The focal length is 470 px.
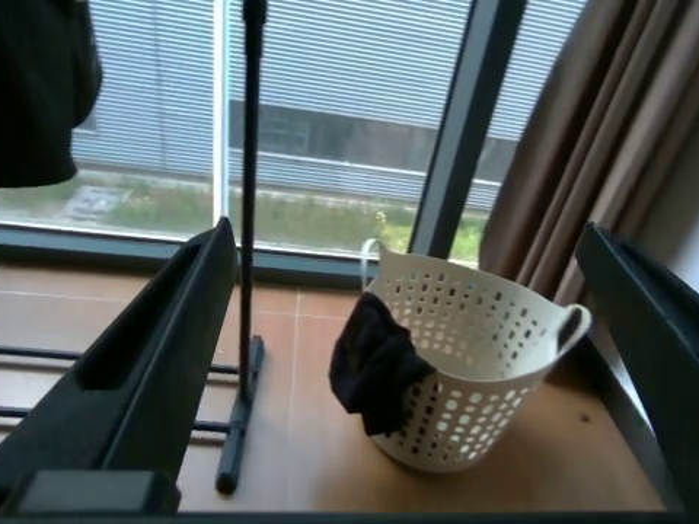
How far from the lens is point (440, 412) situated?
69.9 centimetres

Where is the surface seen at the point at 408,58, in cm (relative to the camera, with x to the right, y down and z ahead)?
(14.7, -49.4, 114.6)

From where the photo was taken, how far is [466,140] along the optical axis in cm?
107.2

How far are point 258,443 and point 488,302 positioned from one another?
50.6 centimetres

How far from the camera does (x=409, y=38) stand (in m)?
1.125

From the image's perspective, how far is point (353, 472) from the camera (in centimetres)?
79.1

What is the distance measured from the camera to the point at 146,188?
1303mm

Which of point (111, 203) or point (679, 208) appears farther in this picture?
point (111, 203)

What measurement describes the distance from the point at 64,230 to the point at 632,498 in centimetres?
147.5

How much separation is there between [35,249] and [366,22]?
3.215 ft

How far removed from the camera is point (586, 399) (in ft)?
3.416

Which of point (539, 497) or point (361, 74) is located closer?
point (539, 497)

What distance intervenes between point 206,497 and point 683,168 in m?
1.006

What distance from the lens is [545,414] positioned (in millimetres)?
1000

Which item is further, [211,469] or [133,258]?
[133,258]

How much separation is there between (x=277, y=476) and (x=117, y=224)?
0.912 meters

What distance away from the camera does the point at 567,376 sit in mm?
1103

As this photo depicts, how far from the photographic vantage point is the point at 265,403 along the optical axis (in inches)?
35.05

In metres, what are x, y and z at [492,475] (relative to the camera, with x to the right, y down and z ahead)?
(0.261, 0.387, 0.836)

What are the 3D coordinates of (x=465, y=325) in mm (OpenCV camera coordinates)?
(245, 134, 979)

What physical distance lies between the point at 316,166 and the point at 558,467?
2.974 feet
